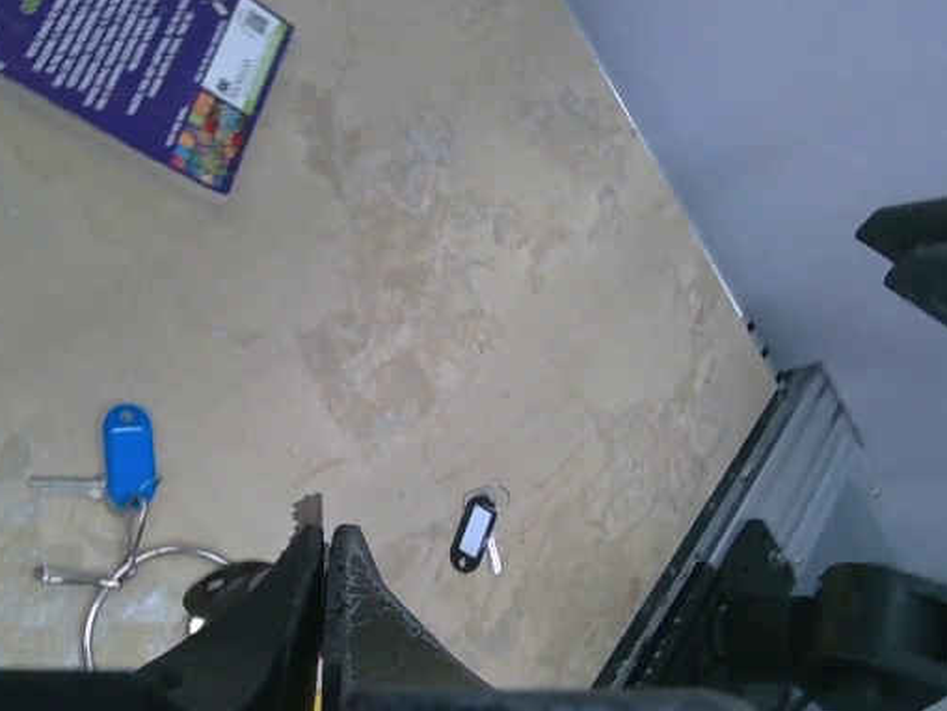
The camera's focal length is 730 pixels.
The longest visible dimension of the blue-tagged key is 5cm.
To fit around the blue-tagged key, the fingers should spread 2cm.
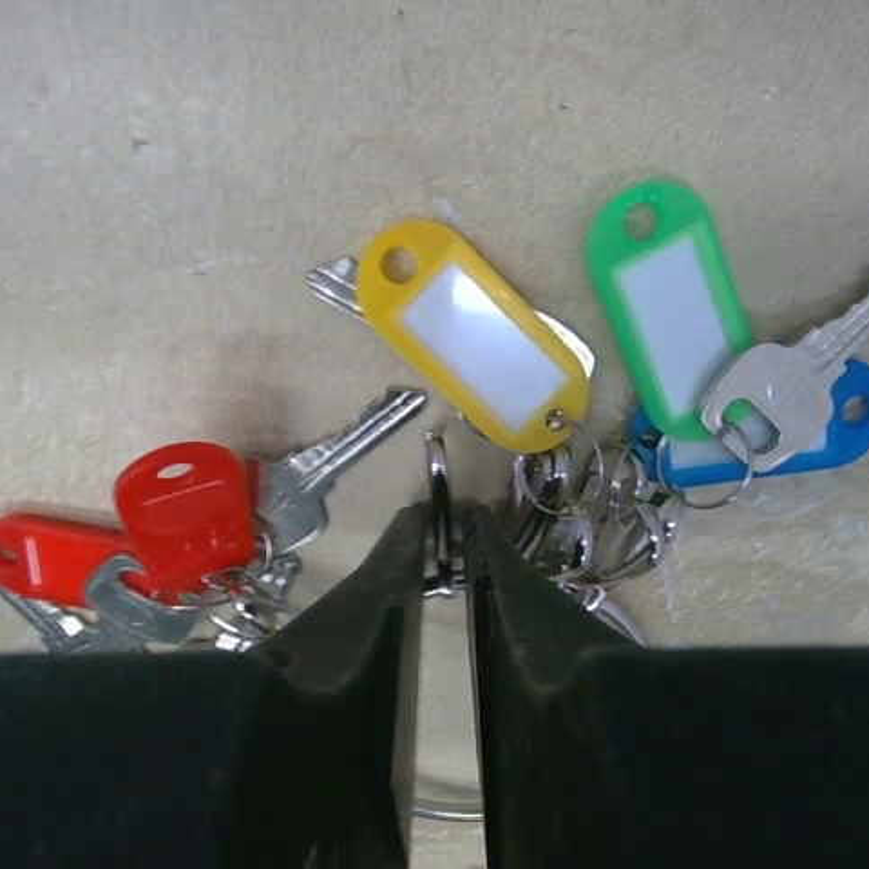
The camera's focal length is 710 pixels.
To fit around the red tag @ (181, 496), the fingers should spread 2cm.
